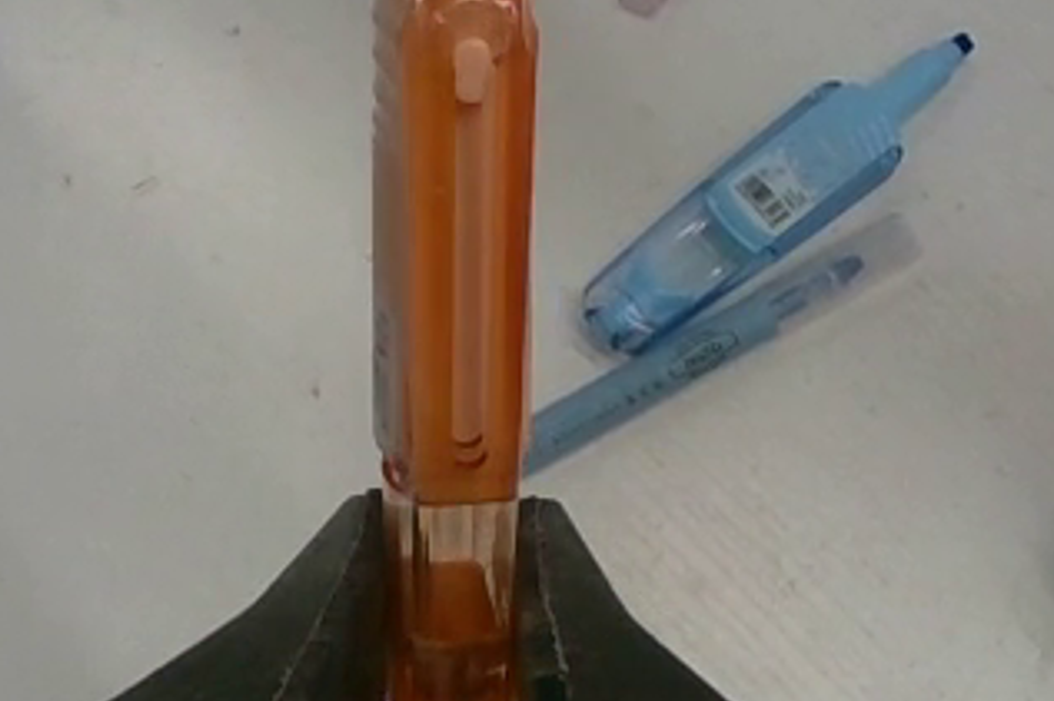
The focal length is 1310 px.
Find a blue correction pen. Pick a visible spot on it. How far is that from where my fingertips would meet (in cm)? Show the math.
Where the fingertips would meet: pixel (454, 533), depth: about 14.9 cm
Blue correction pen: pixel (829, 151), depth: about 29.9 cm
Forward = object depth - fingertip depth = 29.9 - 14.9 = 15.0 cm
Right of the fingertips: about 8.0 cm
Down from the fingertips: about -7.1 cm
Distance = sqrt(forward^2 + right^2 + down^2) = sqrt(15.0^2 + 8.0^2 + (-7.1)^2) = 18.4 cm
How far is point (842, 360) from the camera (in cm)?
30.2
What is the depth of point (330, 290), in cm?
30.8
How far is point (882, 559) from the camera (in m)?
0.291
